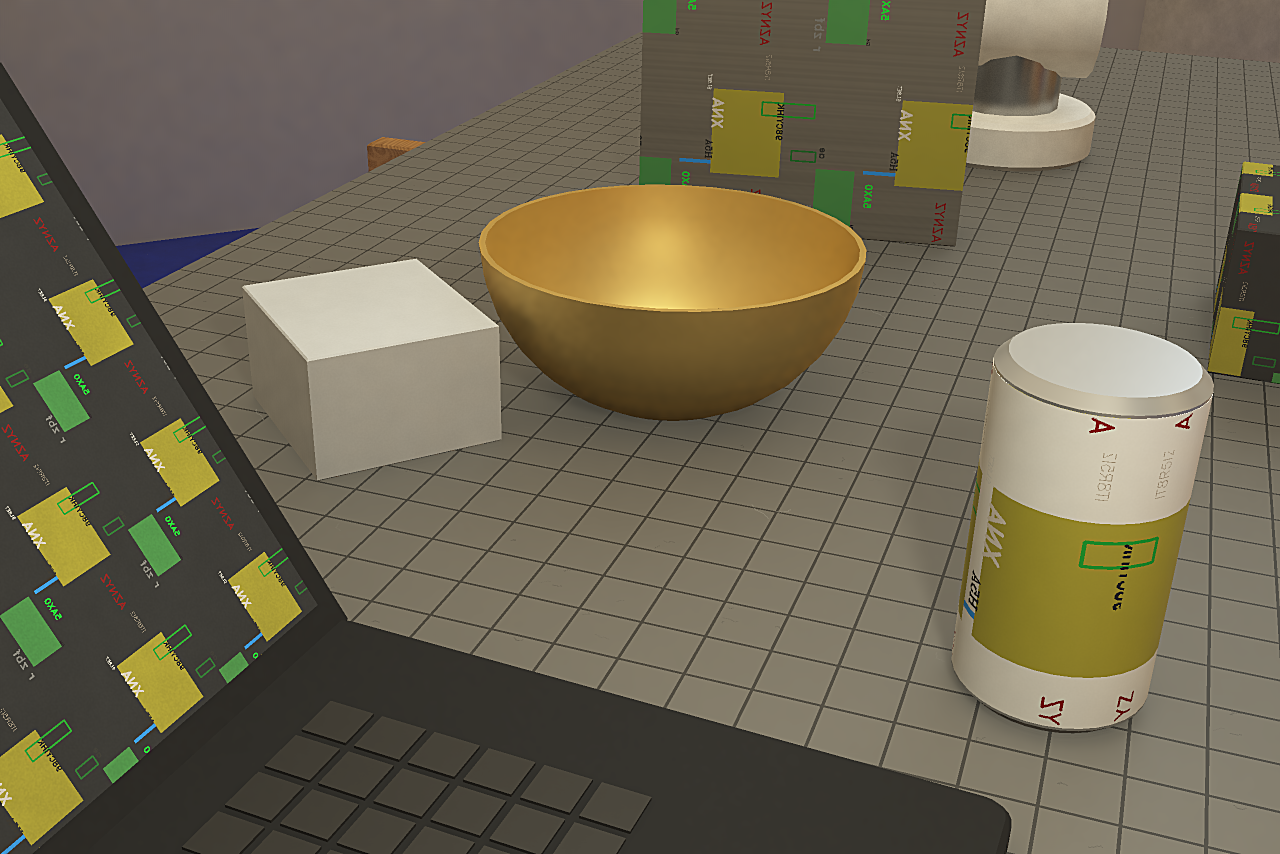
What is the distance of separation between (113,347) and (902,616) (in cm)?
29.2

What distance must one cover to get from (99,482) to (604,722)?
17.3 cm

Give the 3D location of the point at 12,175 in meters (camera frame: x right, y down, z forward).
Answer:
(-0.198, -0.079, 0.455)

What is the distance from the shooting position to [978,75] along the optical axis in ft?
3.548

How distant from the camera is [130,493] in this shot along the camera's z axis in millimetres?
451

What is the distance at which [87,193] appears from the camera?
10.647 ft

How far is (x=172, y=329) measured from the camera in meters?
0.767

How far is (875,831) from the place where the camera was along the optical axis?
0.414 m

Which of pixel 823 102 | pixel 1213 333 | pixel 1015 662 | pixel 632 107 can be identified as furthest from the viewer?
pixel 632 107

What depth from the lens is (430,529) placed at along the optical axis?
1.920 ft

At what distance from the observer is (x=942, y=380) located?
73.0cm

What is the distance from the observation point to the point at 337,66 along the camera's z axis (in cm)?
339.1

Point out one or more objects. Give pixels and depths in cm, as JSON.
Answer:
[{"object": "bowl", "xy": [671, 271], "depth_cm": 76.8}]

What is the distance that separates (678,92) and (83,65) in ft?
8.562

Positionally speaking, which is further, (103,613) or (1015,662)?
(1015,662)

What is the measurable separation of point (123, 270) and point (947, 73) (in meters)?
0.554

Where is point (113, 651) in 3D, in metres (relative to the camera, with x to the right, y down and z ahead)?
(-0.156, 0.066, 0.427)

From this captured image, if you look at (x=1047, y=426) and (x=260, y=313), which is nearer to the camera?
(x=1047, y=426)
